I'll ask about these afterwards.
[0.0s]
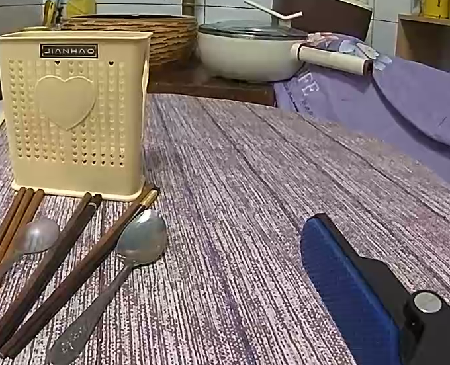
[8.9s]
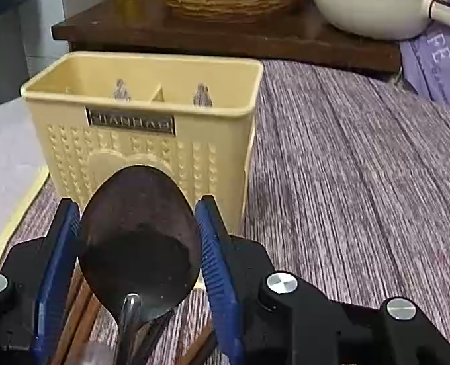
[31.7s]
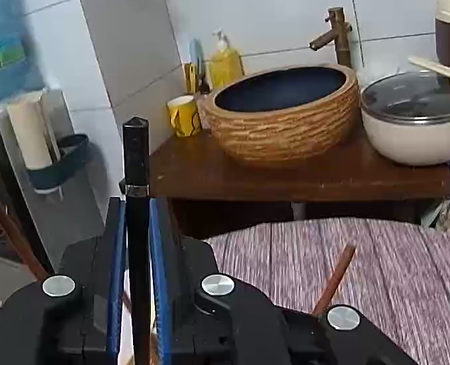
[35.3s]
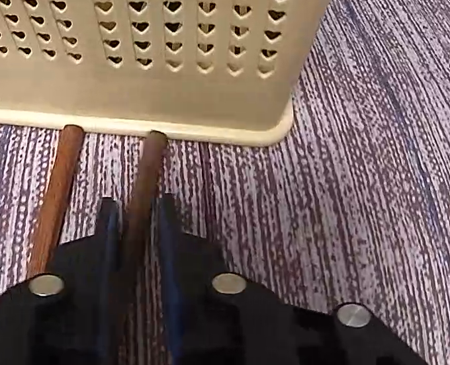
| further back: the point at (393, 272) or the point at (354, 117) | the point at (354, 117) |
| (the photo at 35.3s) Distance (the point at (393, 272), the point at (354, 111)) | 0.065 meters |
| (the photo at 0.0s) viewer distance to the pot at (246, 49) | 0.882 meters |
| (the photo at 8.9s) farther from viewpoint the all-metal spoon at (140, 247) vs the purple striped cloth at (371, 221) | the purple striped cloth |
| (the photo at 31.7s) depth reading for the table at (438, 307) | 0.471 meters |
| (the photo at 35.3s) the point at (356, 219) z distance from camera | 0.137 meters |
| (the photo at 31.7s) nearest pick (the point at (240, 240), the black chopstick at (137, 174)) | the black chopstick at (137, 174) |
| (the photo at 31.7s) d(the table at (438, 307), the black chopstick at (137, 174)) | 0.506 meters |
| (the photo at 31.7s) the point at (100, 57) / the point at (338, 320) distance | 0.987 meters |
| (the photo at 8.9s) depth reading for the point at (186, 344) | 0.263 meters |
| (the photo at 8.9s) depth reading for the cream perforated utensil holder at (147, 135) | 0.220 meters |
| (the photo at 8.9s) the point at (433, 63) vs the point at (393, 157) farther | the point at (433, 63) |
